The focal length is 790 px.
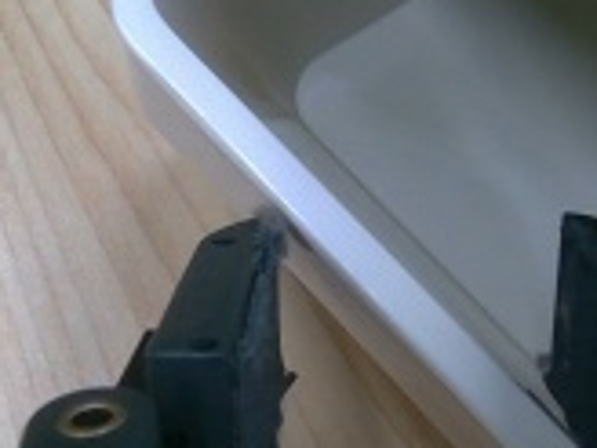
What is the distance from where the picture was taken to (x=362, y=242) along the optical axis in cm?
8.3

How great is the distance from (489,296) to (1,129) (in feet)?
0.362

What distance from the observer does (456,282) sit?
16.5 cm

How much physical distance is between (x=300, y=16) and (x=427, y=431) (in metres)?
0.090

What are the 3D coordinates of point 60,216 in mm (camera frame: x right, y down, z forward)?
(-49, -2, 167)

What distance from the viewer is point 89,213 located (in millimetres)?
168

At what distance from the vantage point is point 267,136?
87mm

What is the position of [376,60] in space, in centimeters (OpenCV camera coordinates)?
(1.9, -3.9, 18.6)

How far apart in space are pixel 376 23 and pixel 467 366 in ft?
0.417

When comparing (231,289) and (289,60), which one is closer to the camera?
(231,289)

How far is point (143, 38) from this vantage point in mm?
102

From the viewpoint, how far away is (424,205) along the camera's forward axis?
0.172 m

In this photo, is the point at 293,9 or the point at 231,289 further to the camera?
the point at 293,9

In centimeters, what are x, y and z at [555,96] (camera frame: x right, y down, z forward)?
(6.2, -3.1, 18.7)

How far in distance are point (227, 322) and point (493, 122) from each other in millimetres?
123

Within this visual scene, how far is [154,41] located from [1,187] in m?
0.082

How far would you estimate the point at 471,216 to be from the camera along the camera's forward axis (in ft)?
0.565

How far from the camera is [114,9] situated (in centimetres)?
11.3

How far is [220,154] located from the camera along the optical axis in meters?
0.090

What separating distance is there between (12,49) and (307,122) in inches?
2.73
